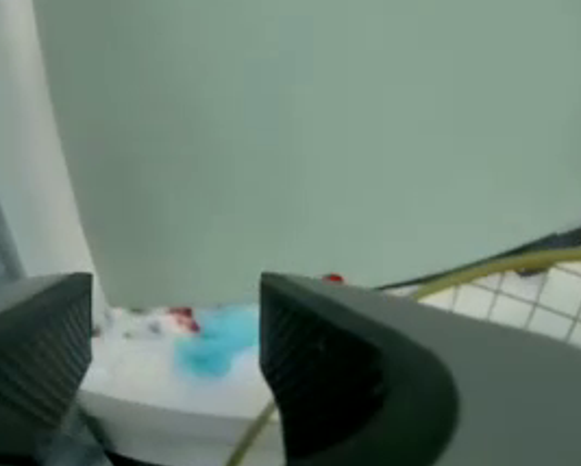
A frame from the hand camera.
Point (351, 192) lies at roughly 0.580 meters from the camera.
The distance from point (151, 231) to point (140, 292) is 0.151 meters.
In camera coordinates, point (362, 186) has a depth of 0.577 meters.
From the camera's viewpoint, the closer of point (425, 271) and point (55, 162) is point (55, 162).
